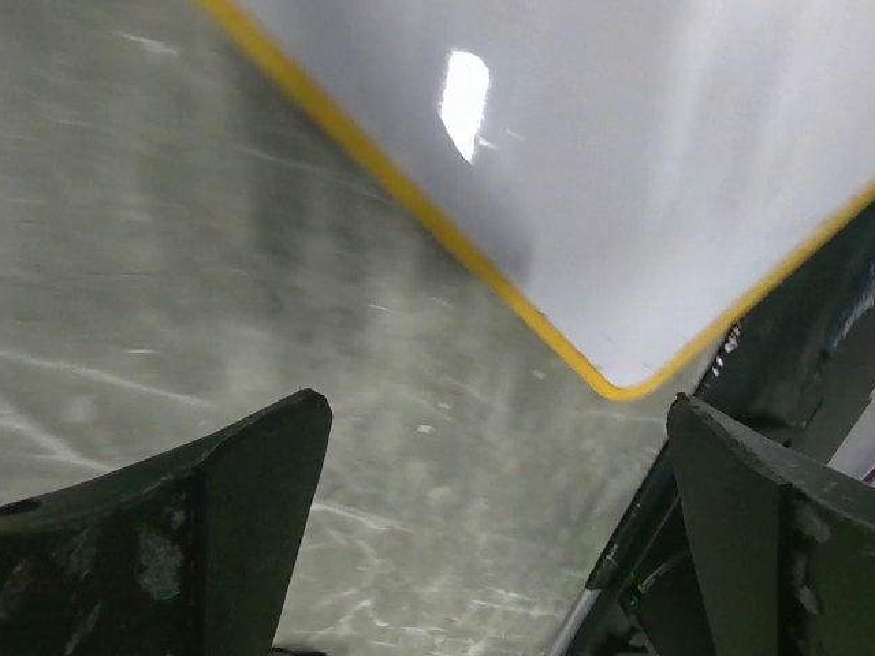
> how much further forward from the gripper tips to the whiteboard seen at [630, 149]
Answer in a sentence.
Along where the gripper points, the separation between its tips and the whiteboard seen at [630, 149] is 0.076 m.
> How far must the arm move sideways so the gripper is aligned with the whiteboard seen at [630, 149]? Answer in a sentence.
The lateral shift required before the jaws line up with the whiteboard seen at [630, 149] is 0.039 m right.
